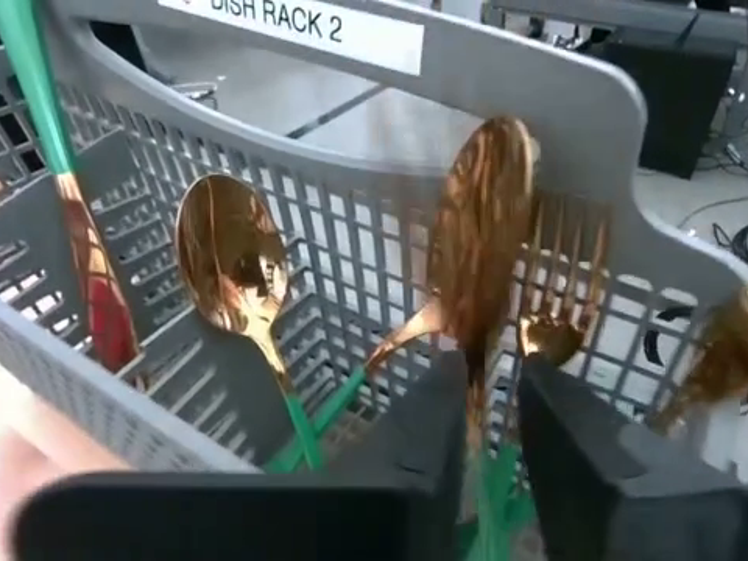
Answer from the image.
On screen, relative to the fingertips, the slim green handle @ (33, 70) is higher.
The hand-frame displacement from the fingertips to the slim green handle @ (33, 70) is 17 centimetres left, 7 centimetres up and 11 centimetres forward.
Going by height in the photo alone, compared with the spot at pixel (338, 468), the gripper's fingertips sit higher.
